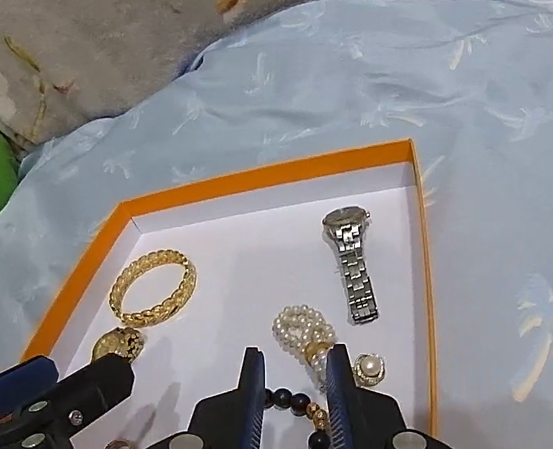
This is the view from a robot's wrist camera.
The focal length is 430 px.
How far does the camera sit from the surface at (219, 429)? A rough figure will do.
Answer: 0.08m.
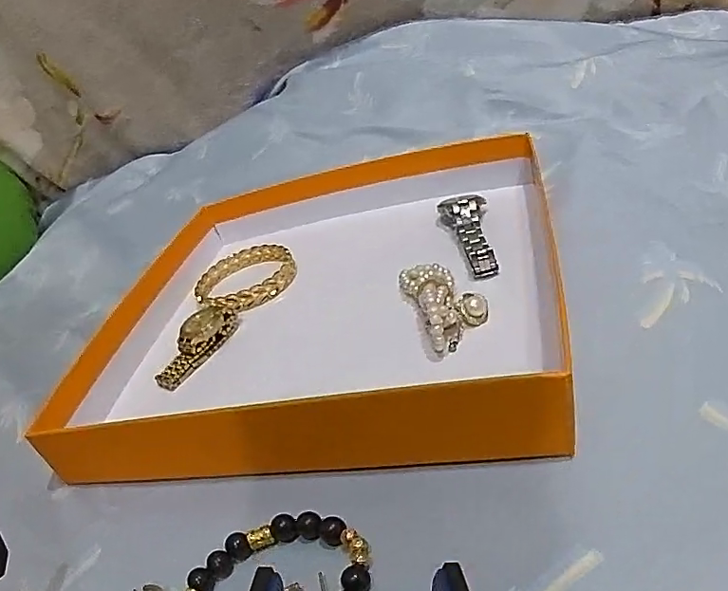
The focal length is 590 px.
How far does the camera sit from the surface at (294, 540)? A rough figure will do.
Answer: 0.16m.
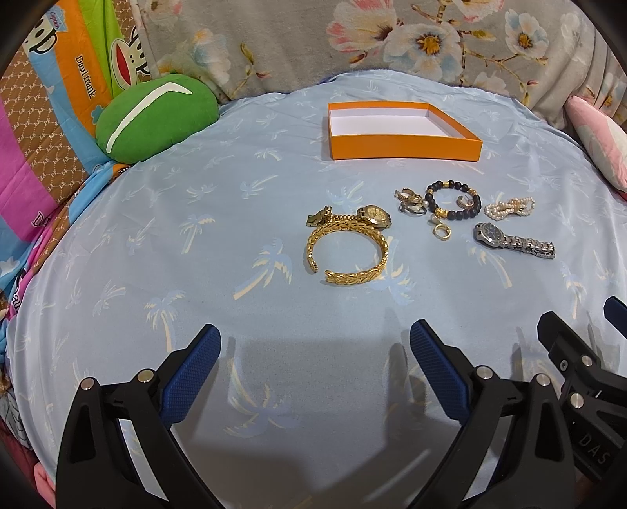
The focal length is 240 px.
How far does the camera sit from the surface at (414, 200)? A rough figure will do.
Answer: 0.20m.
